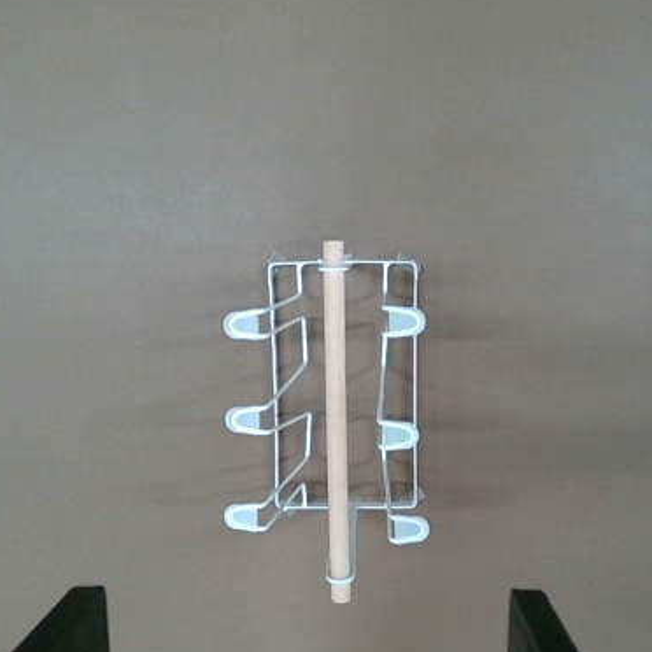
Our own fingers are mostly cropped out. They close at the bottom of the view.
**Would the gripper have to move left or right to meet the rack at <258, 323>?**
Left.

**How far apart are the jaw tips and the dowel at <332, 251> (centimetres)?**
30.7cm, roughly.

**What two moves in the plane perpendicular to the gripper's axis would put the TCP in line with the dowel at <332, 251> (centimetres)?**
It's 0.2cm left and 11.6cm up.

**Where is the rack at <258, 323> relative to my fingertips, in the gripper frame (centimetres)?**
Move the gripper 5.4cm left, 7.0cm up and 31.2cm forward.

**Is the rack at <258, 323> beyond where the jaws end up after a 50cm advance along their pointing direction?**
No.

